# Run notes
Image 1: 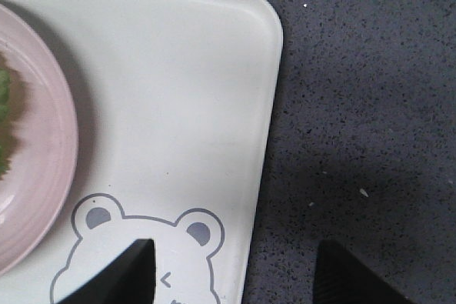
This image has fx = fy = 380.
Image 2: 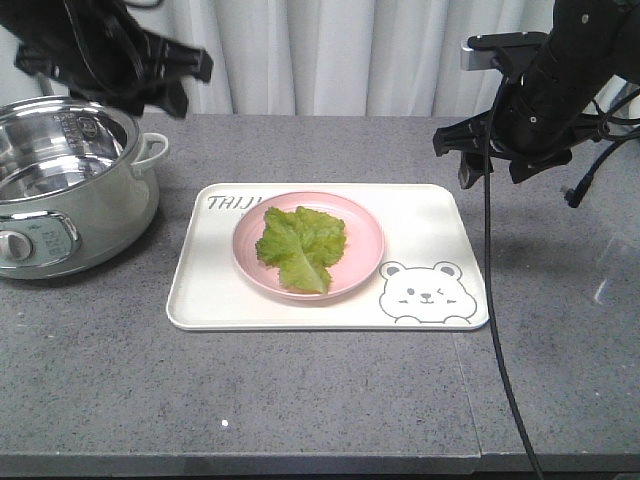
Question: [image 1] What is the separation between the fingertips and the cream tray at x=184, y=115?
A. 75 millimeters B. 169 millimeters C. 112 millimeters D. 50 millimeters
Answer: B

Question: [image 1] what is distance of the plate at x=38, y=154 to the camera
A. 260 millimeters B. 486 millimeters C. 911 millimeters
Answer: A

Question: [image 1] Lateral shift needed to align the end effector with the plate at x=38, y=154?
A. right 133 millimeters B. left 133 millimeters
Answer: B

